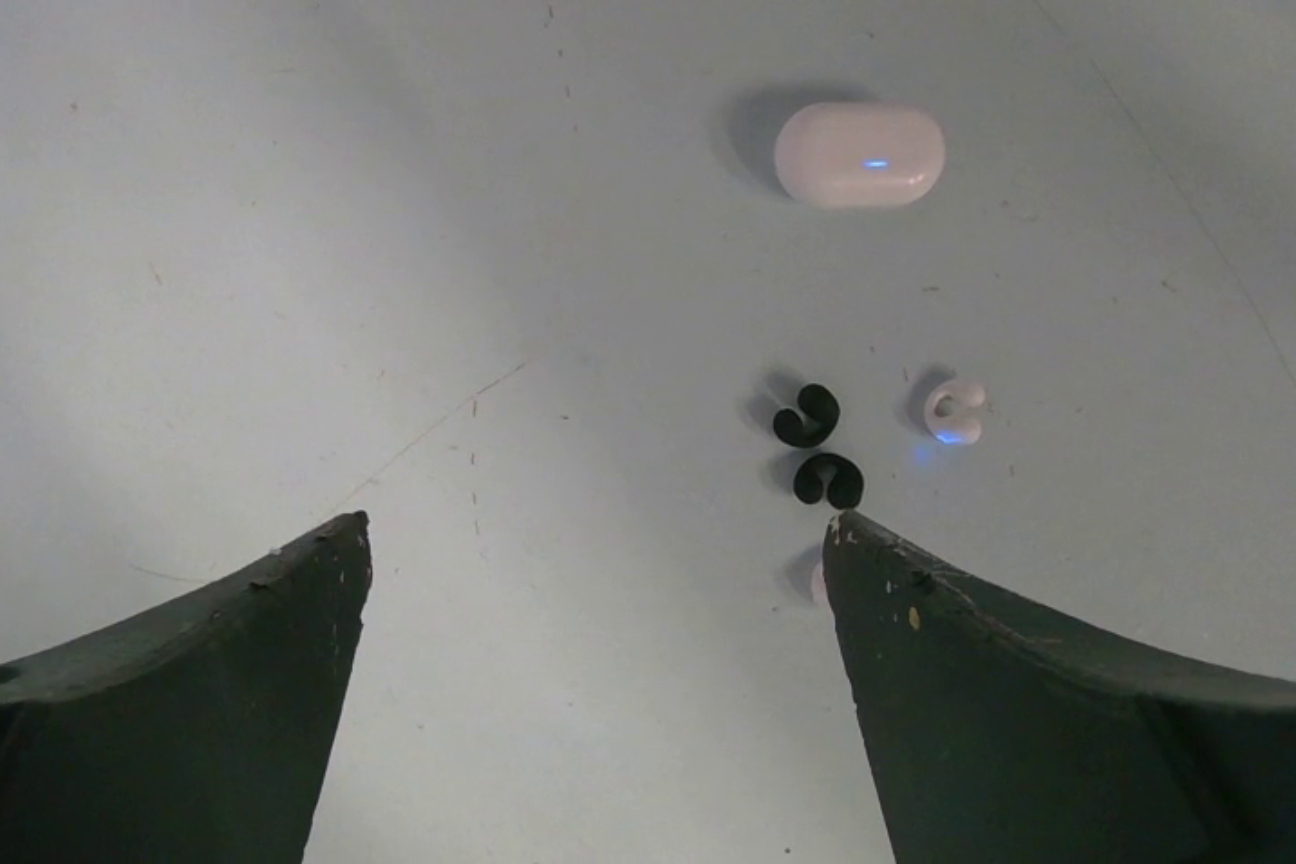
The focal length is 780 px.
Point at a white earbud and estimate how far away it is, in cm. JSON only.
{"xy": [955, 398], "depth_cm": 32.0}
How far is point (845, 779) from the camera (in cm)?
32.0
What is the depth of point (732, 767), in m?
0.314
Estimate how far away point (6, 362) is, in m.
0.282
